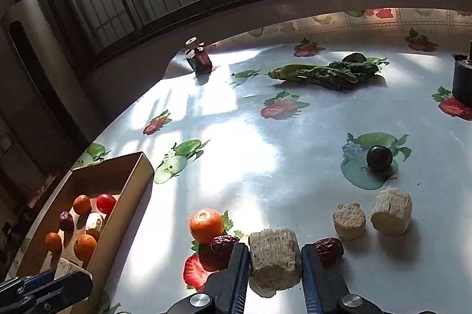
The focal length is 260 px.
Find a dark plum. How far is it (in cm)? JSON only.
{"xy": [380, 158], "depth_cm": 23.9}
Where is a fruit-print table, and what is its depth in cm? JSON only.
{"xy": [276, 154], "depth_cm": 30.7}
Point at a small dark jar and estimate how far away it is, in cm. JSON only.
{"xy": [201, 59], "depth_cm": 61.8}
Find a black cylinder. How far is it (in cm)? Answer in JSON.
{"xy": [470, 83], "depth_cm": 25.7}
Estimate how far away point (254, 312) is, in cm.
18.4
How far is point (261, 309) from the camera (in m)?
0.185
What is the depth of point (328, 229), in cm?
21.9
